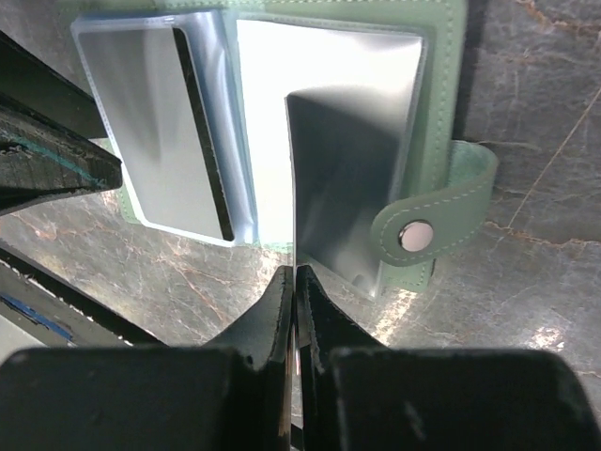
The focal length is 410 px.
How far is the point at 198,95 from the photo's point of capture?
0.477 feet

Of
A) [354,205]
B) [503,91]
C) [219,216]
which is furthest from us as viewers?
[219,216]

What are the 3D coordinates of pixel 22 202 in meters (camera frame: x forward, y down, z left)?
(0.143, -0.008, 0.099)

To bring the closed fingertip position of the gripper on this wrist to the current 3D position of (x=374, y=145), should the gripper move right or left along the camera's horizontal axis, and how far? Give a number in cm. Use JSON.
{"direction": "right", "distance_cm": 2.5}

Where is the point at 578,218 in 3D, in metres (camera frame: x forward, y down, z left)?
(0.120, -0.002, -0.083)

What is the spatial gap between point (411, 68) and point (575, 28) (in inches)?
1.51

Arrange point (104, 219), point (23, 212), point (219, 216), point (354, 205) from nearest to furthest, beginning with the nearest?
point (354, 205) < point (219, 216) < point (104, 219) < point (23, 212)

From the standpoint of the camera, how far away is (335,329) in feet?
0.286

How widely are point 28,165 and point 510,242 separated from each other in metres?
0.165

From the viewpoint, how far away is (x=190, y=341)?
280 millimetres

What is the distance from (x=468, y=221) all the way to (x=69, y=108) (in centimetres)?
16.2

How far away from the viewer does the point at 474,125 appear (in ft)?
0.389

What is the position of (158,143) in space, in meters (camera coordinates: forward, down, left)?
(0.167, -0.034, 0.059)

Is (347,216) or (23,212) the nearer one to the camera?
(347,216)

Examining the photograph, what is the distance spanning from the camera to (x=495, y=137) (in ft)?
0.388

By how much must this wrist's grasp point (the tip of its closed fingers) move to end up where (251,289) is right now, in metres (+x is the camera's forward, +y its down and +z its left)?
(0.064, 0.016, 0.024)

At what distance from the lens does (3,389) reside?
32mm

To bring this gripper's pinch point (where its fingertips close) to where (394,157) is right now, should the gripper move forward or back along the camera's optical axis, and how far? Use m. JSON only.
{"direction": "back", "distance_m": 0.024}

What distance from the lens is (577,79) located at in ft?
0.334

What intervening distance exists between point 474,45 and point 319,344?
8.8cm

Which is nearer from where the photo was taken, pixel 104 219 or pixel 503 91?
pixel 503 91

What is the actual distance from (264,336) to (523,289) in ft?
0.342

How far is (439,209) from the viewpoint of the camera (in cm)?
10.7

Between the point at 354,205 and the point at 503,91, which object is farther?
the point at 354,205

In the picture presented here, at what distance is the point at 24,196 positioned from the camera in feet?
0.472

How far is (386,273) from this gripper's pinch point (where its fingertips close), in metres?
0.038

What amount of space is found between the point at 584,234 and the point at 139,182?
176 mm
